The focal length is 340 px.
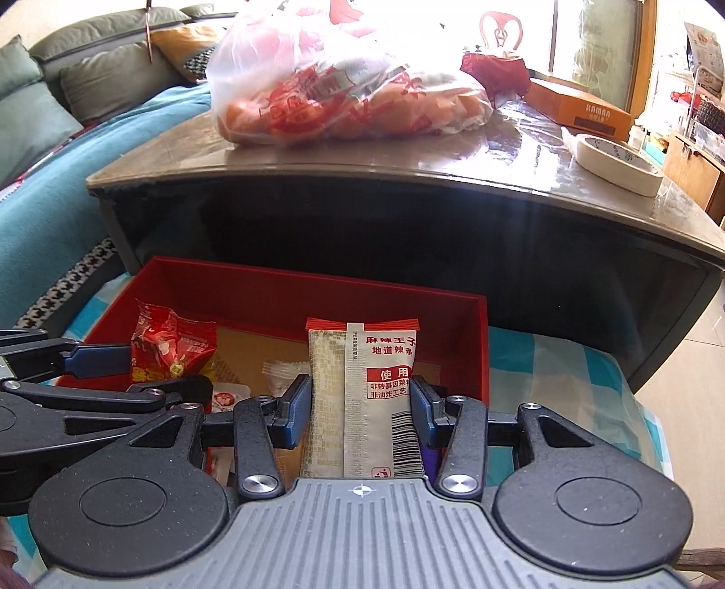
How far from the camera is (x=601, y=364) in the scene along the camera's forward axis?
245 millimetres

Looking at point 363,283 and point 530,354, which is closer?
point 363,283

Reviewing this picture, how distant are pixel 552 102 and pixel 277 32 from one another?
365 mm

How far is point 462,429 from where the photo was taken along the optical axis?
0.08 meters

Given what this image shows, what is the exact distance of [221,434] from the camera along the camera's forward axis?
0.277 ft

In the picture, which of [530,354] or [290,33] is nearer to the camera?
[290,33]

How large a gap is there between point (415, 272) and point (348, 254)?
0.05 meters

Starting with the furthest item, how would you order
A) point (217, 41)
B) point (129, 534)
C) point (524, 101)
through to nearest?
1. point (217, 41)
2. point (524, 101)
3. point (129, 534)

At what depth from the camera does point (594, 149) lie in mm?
202

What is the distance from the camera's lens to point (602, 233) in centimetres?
18.6

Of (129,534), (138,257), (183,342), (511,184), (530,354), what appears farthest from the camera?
(138,257)

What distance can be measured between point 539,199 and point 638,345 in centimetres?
21.2

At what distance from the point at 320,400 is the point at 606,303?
24.6 cm

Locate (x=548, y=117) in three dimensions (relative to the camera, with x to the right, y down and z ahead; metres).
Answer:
(0.260, -0.263, 0.366)

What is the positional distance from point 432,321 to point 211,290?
7.19 inches

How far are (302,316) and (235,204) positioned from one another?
0.339 feet

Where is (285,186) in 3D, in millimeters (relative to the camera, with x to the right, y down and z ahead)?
(-52, -82, 217)

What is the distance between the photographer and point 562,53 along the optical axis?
4.954ft

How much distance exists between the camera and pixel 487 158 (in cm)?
21.3

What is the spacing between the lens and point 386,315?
0.24 m

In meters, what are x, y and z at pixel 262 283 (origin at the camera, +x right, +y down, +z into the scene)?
(-0.076, -0.018, 0.250)

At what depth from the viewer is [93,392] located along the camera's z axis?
0.09 m

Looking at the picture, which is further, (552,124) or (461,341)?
(552,124)
